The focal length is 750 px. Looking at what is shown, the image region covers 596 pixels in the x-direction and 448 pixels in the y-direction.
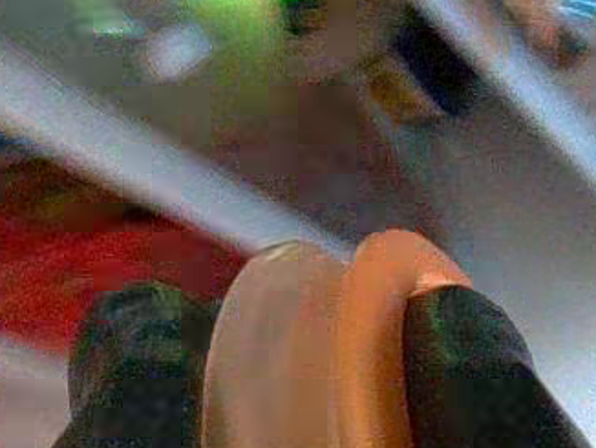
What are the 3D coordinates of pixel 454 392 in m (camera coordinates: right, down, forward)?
(0.015, 0.016, 0.070)

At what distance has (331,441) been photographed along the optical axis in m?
0.07

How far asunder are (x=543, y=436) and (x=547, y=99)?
0.887 ft

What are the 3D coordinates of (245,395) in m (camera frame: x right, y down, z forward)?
(-0.006, 0.018, 0.078)

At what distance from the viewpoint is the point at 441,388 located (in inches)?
2.80

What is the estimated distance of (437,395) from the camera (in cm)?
7.1

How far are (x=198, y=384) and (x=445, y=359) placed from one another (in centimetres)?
2.5

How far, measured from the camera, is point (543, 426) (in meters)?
0.07

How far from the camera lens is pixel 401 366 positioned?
8.1 cm

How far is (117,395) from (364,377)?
26mm

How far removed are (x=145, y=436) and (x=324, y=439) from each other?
1.9cm

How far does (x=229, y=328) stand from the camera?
0.09m

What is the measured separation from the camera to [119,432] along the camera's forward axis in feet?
0.20

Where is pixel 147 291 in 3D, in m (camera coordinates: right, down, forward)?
(-0.018, 0.008, 0.088)

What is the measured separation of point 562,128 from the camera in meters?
0.33

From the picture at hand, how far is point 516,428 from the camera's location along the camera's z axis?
65mm
